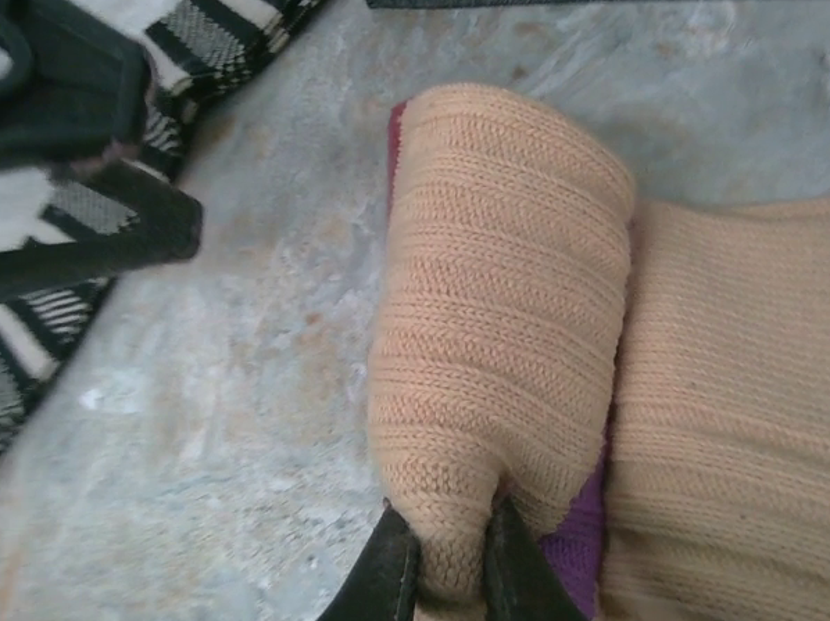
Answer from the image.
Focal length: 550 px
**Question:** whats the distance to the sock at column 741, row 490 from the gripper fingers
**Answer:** 0.048m.

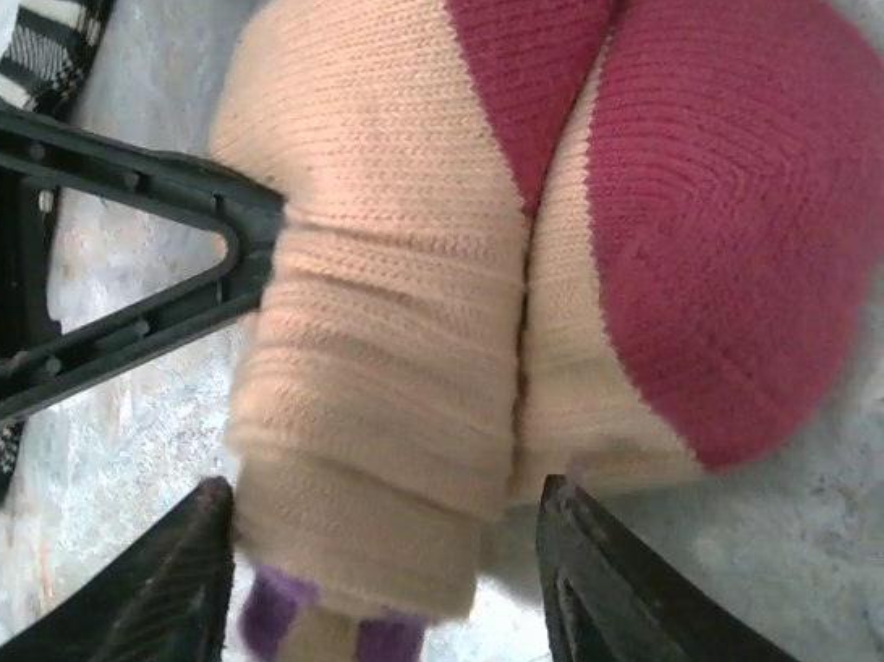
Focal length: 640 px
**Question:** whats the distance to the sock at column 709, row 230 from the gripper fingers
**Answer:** 0.060m.

